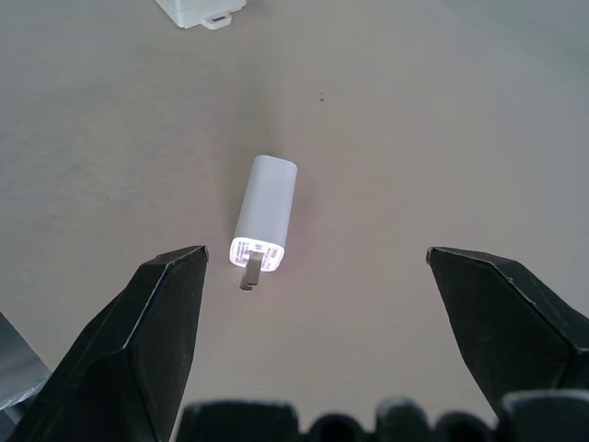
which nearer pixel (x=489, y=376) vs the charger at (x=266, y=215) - pixel (x=489, y=376)
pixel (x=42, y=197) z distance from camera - 18.9 centimeters
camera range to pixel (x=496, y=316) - 7.3 centimeters
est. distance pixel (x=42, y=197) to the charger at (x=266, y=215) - 11.9 centimeters
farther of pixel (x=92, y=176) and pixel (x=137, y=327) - pixel (x=92, y=176)
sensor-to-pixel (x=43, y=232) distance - 18.1 centimeters
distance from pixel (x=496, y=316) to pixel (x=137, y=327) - 6.9 centimeters
